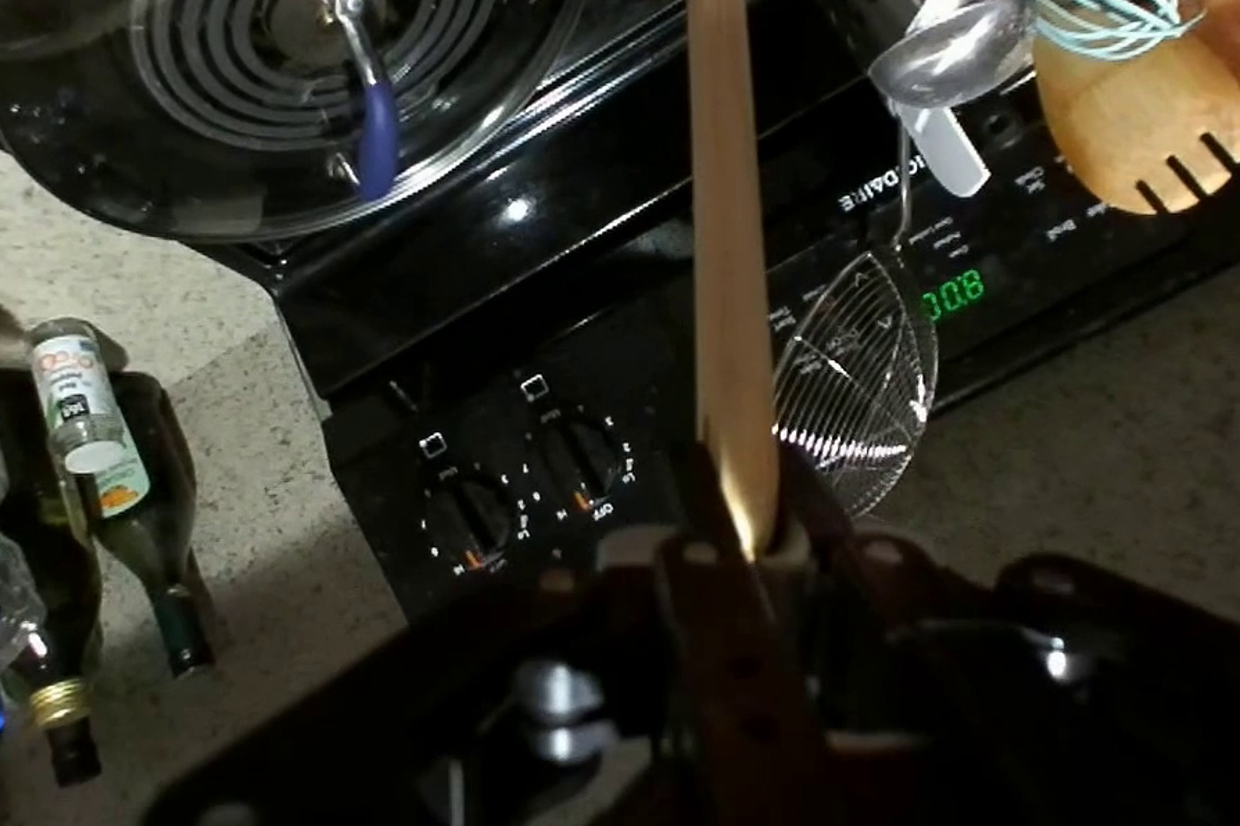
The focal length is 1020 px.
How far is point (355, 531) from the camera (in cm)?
76.7
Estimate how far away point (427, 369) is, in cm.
66.0
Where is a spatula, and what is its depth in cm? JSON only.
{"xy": [1150, 115], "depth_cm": 38.1}
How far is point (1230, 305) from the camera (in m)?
0.61
